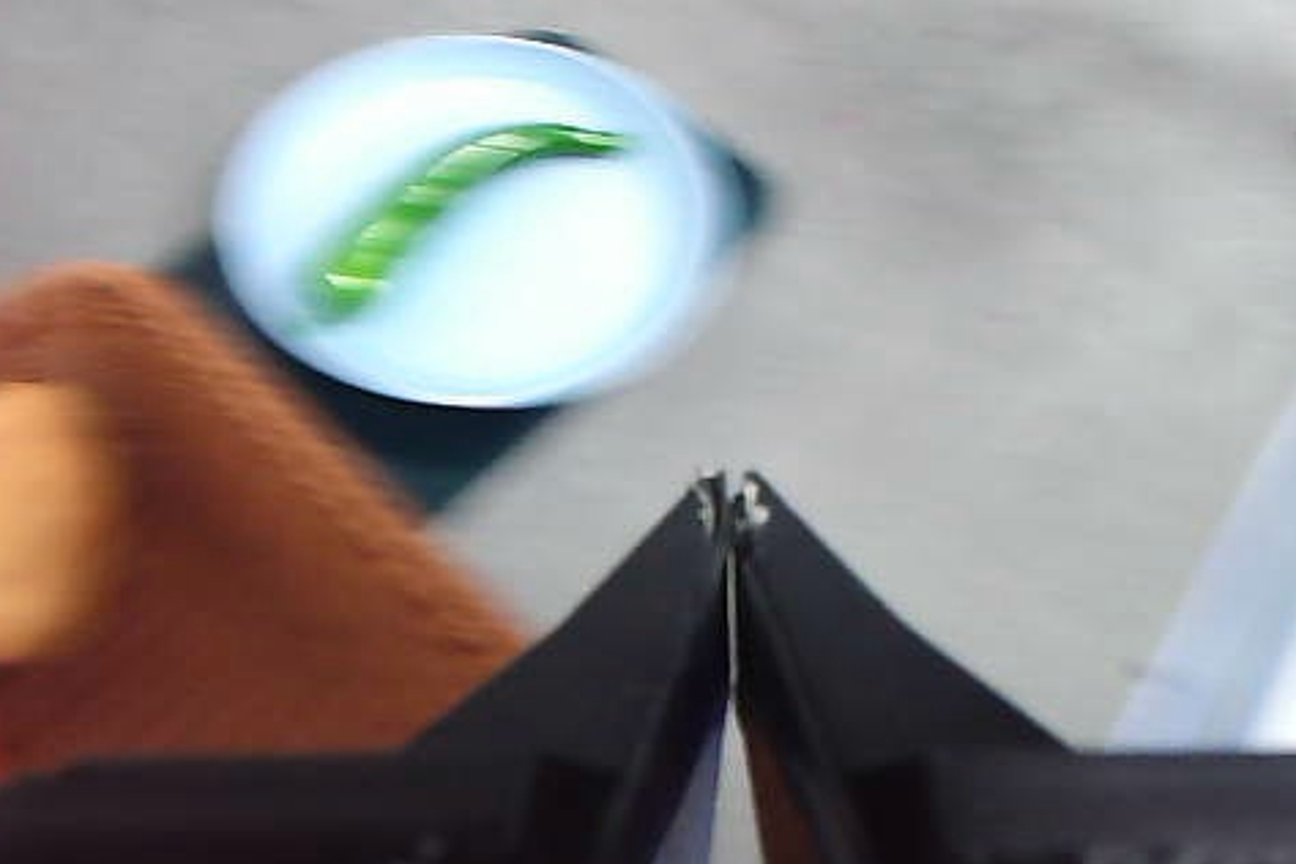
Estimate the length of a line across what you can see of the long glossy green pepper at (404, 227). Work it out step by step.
Real span ≈ 13.7 cm
Edge pixels: (312, 283), (572, 126)
Apparent span = √((572 - 312)² + (283 - 126)²) = 304 px
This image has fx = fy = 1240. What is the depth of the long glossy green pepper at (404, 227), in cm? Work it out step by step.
Distance from the camera = focal length × real span / apparent span = 1240 × 13.7 / 304 = 55.9 cm
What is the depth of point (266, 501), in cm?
42.8
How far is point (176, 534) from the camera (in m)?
0.44
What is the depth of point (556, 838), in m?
0.06
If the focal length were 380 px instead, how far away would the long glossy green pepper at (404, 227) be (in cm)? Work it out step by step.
Distance from the camera = focal length × real span / apparent span = 380 × 13.7 / 304 = 17.1 cm
